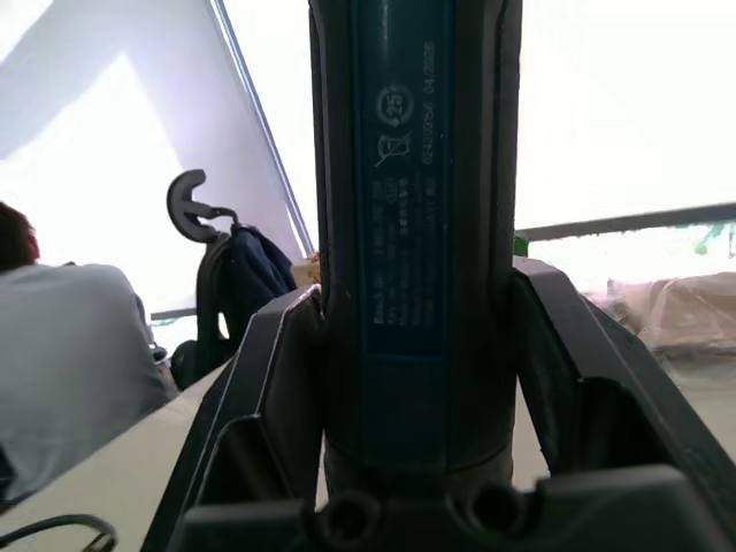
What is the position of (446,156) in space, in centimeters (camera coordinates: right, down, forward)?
(1.2, -1.8, 6.8)

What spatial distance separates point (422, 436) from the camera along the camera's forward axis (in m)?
0.08

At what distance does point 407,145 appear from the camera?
0.07 meters

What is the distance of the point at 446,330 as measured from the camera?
0.243 ft

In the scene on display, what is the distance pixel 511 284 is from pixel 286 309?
4.0 cm

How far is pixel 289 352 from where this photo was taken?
7.3cm

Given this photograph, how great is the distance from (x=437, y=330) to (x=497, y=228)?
0.76 inches

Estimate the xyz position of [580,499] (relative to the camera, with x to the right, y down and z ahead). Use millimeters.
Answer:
(24, 26, 51)

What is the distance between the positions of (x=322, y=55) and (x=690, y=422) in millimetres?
76

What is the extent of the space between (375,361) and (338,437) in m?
0.02

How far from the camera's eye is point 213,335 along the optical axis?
990mm

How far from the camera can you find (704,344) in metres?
0.45

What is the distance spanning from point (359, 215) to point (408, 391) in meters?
0.03

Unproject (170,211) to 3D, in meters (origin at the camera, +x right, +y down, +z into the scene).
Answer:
(-0.442, -0.141, 0.999)

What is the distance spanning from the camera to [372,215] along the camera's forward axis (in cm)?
7.2

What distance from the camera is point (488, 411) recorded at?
82mm

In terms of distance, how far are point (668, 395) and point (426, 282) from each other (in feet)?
0.12

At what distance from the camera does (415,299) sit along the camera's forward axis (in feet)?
0.24
